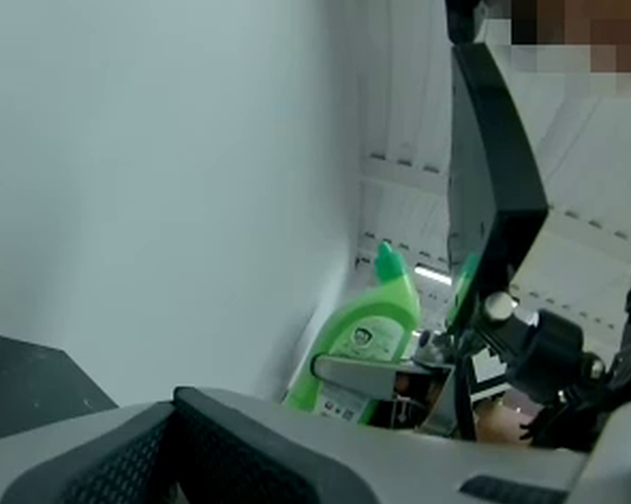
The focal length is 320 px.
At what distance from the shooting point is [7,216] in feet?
1.06

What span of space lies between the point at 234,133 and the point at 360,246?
3.73 metres

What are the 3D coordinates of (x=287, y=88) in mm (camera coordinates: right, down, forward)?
(-67, -583, 1109)

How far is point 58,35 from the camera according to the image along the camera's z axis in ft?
1.01

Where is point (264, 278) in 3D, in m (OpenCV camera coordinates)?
(-0.229, 0.124, 1.499)

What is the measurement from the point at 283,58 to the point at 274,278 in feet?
3.34

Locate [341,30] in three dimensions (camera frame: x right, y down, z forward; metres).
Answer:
(0.202, -1.065, 1.477)

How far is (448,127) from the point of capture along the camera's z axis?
2343 millimetres

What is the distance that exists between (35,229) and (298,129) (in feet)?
3.67

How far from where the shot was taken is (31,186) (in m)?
0.35

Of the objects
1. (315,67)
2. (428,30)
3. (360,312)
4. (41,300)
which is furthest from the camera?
(428,30)

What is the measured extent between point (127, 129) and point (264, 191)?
70.4cm

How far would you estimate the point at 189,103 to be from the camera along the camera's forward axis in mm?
646

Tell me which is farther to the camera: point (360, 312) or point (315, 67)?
point (315, 67)

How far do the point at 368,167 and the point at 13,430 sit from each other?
300.7 cm

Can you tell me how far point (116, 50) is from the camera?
0.42 metres

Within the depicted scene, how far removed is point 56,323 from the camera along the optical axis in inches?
18.68

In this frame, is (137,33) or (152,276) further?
(152,276)

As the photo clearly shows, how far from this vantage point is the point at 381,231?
4.15 metres

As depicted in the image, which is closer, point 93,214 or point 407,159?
point 93,214

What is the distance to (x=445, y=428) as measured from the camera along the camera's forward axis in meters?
0.29

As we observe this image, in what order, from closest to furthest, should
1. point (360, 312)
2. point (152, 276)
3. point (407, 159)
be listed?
point (360, 312) → point (152, 276) → point (407, 159)

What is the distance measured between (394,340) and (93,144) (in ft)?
1.74
